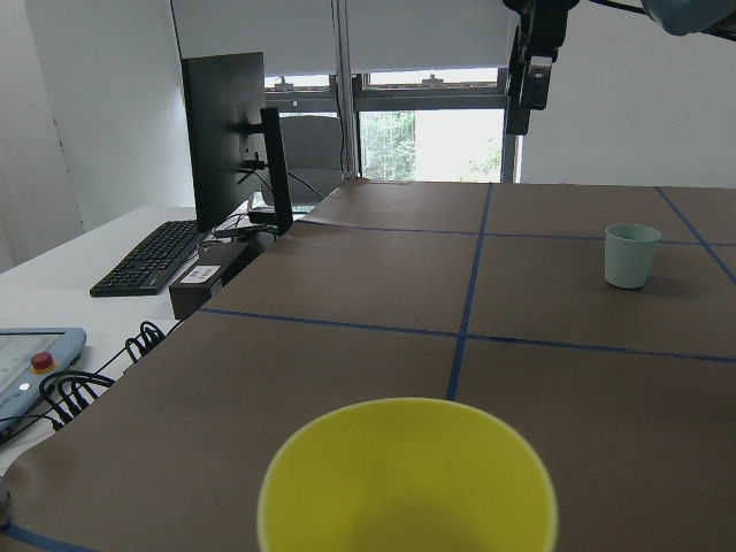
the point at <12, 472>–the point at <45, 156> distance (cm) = 195.0
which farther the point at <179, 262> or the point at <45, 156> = point at <45, 156>
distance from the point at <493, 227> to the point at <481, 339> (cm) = 43.6
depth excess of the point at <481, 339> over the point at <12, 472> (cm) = 18.8
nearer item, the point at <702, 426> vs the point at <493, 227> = point at <702, 426>
